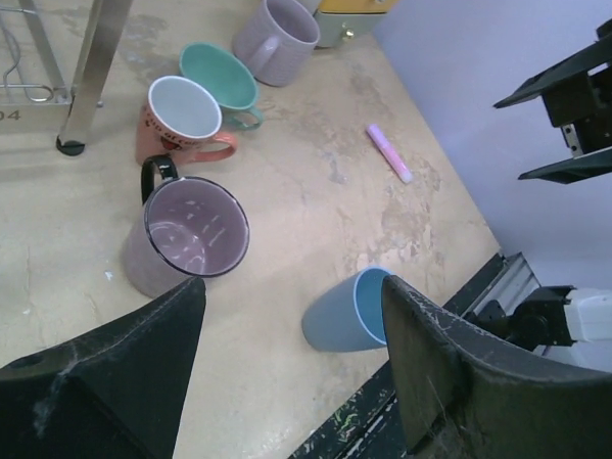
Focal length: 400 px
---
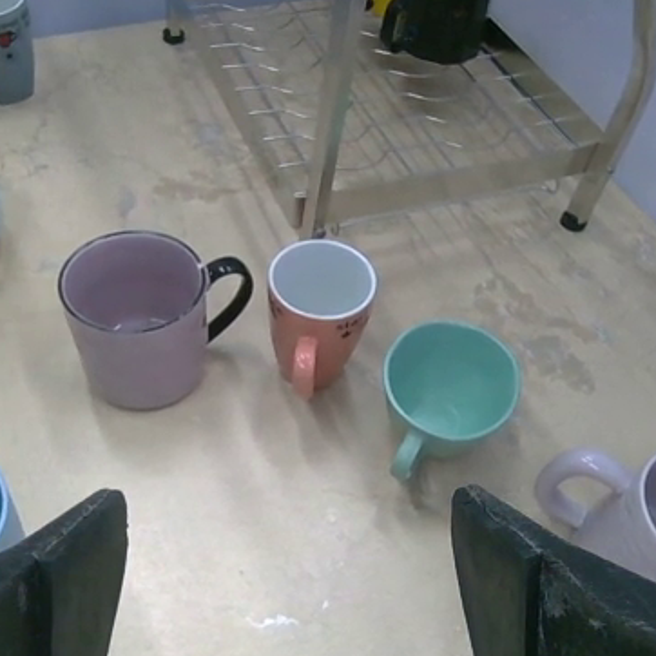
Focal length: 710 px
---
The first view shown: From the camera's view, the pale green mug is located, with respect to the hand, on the left.
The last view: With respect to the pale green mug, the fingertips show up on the left side of the frame.
